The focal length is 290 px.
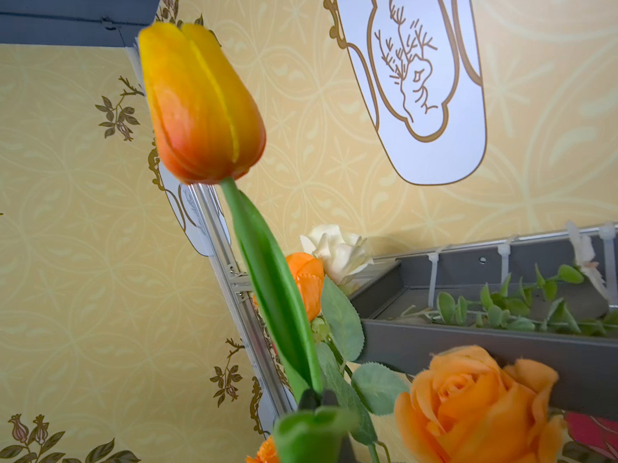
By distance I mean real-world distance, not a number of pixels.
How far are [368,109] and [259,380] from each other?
0.652 metres

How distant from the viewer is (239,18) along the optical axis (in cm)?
44.2

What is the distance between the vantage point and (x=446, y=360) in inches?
6.05

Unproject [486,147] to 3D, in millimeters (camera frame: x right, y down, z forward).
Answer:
(163, -71, 266)

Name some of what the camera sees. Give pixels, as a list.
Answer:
- orange-yellow tulip (198, 102)

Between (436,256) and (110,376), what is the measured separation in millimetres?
612

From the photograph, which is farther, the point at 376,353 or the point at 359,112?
the point at 359,112

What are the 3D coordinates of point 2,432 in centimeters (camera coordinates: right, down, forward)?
(-48.2, 29.5, 46.0)

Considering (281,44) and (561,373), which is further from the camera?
(281,44)

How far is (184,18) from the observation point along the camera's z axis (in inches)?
21.22

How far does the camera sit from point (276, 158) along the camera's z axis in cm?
47.9

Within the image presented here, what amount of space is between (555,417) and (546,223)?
18.0cm

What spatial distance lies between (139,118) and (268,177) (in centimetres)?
35.3

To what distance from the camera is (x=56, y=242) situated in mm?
523

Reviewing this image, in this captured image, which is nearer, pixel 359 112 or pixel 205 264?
pixel 359 112

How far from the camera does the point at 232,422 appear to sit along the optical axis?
67.9 centimetres

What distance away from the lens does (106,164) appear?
1.924 feet

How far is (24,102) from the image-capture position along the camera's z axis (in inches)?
20.60
